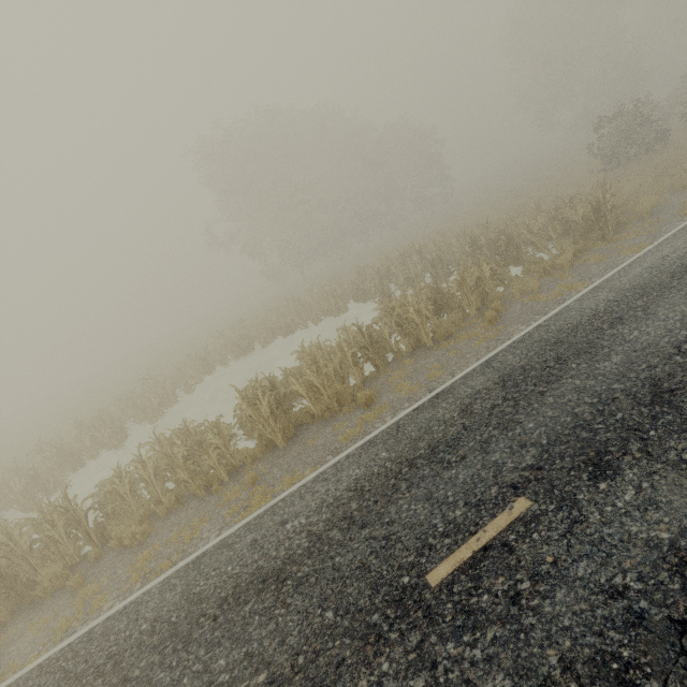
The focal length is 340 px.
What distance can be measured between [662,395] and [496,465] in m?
2.77

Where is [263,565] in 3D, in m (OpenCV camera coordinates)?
(-1.37, 3.80, 5.88)

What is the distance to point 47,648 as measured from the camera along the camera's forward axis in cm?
664

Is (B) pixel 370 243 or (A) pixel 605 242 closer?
(A) pixel 605 242

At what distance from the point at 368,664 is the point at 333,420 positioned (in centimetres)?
603

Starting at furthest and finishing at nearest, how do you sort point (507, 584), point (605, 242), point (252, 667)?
point (605, 242) > point (252, 667) > point (507, 584)

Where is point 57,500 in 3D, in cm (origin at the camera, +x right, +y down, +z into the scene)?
(-943, 519, 1133)

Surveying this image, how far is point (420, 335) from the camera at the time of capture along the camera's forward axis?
36.9 feet

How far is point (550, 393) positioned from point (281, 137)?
34.6 metres

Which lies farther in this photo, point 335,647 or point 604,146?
point 604,146

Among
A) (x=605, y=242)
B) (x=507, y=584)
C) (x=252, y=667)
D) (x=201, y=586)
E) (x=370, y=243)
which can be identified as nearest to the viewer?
(x=507, y=584)

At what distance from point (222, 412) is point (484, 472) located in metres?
13.8

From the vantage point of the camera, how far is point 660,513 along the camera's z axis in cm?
398

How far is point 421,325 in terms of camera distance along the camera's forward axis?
435 inches

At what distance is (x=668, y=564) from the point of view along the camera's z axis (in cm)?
355

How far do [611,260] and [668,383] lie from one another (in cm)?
729

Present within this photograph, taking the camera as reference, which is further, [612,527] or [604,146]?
[604,146]

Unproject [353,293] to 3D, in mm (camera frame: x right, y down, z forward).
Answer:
(615, -3008, 20703)

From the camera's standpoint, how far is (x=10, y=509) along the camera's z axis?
51.7ft
